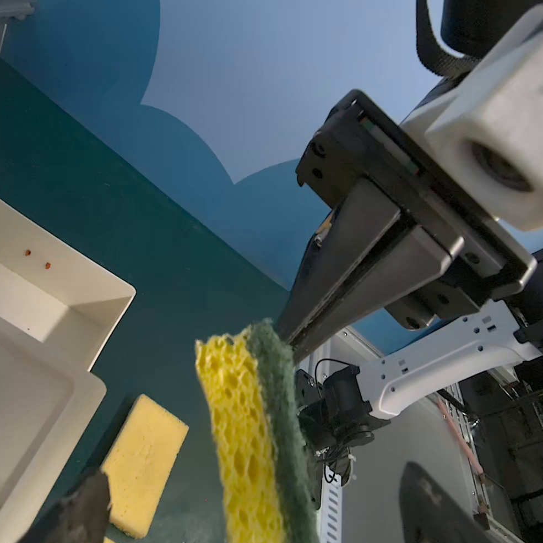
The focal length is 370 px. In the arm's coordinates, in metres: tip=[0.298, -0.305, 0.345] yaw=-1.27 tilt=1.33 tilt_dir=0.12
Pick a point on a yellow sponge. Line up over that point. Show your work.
Yellow sponge: pixel (137, 466)
Where the gripper would land: below the image
Offset right in the image ≈ 0.081 m
Offset up in the image ≈ 0.100 m
Image right, in the arm's axes = (cos(yaw), sin(yaw)) = (cos(-1.27), sin(-1.27)) = (0.296, -0.955)
Image up, in the arm's axes = (-sin(yaw), cos(yaw)) = (0.955, 0.296)
Move = offset right × image right + offset up × image up = 0.081 × (0.296, -0.955) + 0.100 × (0.955, 0.296) = (0.119, -0.048) m
Goal = tip + move = (0.298, -0.305) + (0.119, -0.048) = (0.417, -0.353) m
Length of the move = √(0.119² + (-0.048)²) = 0.128 m
Lined up already (within 0.02 m)? 0.128 ≥ 0.02, so no
